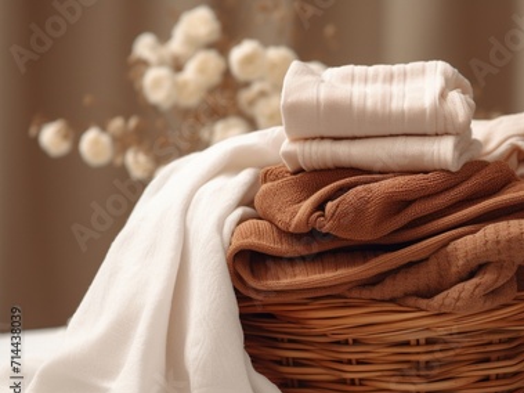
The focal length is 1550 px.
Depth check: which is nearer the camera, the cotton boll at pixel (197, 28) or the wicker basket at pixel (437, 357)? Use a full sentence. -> Looking at the cotton boll at pixel (197, 28) and the wicker basket at pixel (437, 357), what sits nearer the lens is the wicker basket.
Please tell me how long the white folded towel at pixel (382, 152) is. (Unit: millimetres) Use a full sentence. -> The longest visible dimension of the white folded towel at pixel (382, 152) is 192 millimetres.
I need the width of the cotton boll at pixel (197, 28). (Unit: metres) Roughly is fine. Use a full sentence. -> A grasp on the cotton boll at pixel (197, 28) requires a jaw opening of about 0.05 metres.
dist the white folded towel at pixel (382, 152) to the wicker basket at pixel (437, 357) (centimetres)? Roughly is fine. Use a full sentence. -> As the crow flies, the white folded towel at pixel (382, 152) to the wicker basket at pixel (437, 357) is 21 centimetres.
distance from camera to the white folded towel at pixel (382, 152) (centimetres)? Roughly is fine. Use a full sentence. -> The white folded towel at pixel (382, 152) has a depth from the camera of 150 centimetres.
